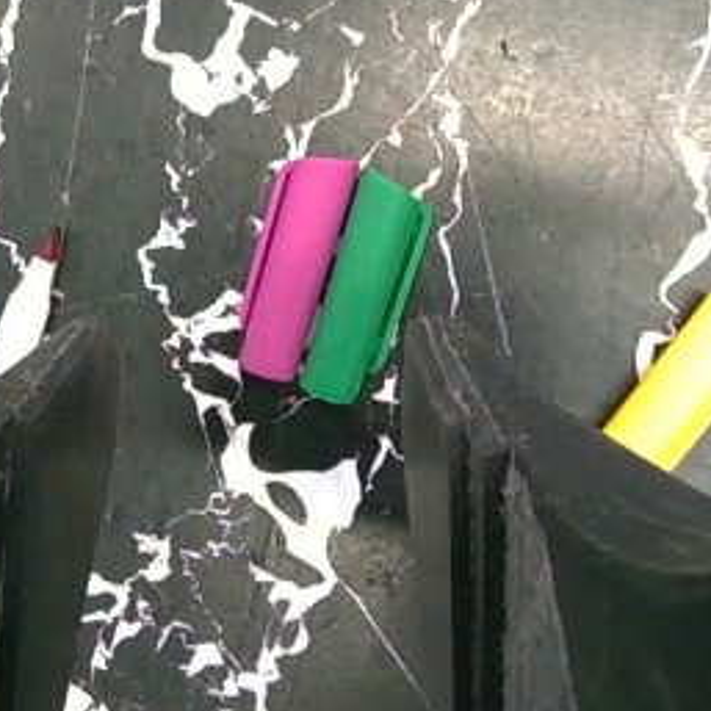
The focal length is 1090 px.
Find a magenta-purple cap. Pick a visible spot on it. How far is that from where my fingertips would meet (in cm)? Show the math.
Where the fingertips would meet: at (257, 338), depth: about 14.9 cm
Magenta-purple cap: at (311, 192), depth: about 19.5 cm
Ahead = object depth - fingertip depth = 19.5 - 14.9 = 4.6 cm
Right of the fingertips: about 0.7 cm
Down from the fingertips: about -2.1 cm
Straight-line distance = sqrt(ahead^2 + right^2 + down^2) = sqrt(4.6^2 + 0.7^2 + (-2.1)^2) = 5.1 cm
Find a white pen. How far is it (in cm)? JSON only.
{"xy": [23, 322], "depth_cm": 20.7}
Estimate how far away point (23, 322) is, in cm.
20.7
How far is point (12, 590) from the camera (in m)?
0.09
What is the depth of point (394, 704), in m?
0.20
